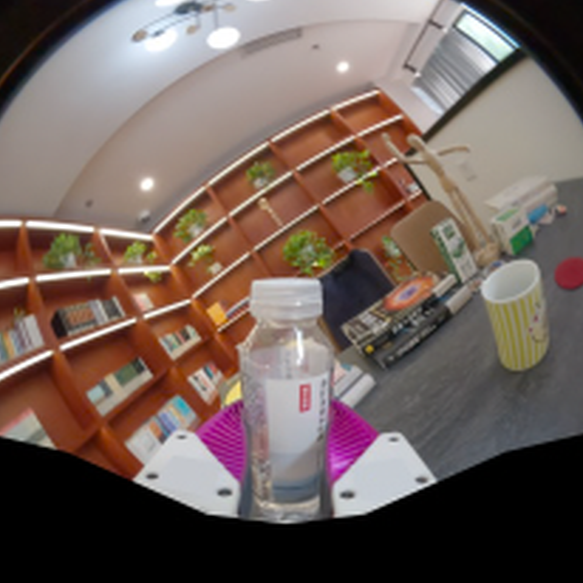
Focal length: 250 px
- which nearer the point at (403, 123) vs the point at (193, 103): point at (193, 103)
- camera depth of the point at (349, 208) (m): 2.36
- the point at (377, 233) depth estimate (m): 2.36
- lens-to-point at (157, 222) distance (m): 2.43
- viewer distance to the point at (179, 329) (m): 2.34
